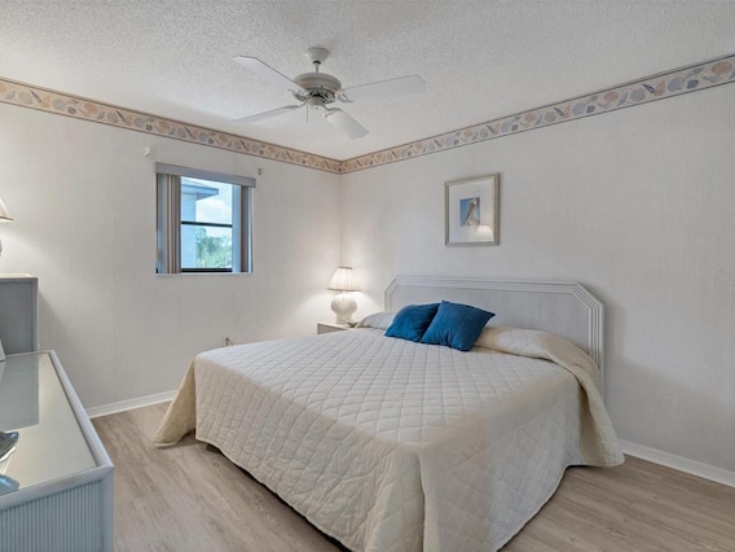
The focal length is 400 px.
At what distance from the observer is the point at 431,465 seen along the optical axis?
148 centimetres

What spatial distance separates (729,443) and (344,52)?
3195mm

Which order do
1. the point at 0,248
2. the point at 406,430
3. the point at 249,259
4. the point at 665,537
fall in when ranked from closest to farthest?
1. the point at 406,430
2. the point at 665,537
3. the point at 0,248
4. the point at 249,259

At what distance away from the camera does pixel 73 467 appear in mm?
846

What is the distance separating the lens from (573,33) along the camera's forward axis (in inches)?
85.6

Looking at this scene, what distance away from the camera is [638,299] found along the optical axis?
2.77 metres

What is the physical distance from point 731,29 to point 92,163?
162 inches

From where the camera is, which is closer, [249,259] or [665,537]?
[665,537]

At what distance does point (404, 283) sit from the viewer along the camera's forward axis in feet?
13.5

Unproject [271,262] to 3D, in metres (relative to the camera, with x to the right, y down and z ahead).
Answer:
(-1.02, -0.14, 4.20)

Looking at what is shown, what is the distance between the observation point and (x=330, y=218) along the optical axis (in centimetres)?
473

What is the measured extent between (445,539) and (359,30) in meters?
2.35

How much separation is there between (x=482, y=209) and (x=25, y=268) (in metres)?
3.54

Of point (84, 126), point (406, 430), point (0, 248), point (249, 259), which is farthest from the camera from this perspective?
point (249, 259)

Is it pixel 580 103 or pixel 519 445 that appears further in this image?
pixel 580 103

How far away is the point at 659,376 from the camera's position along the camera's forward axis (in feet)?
8.86

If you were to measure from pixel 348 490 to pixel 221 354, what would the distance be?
4.59 feet

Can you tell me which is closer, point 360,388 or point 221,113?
point 360,388

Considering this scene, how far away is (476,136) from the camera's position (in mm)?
3564

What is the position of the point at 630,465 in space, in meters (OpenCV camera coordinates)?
(1.66, 1.20, 2.63)

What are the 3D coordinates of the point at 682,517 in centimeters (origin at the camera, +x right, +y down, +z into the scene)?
(157, 120, 209)

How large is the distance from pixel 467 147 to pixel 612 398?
2279mm

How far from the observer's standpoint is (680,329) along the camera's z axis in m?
2.62
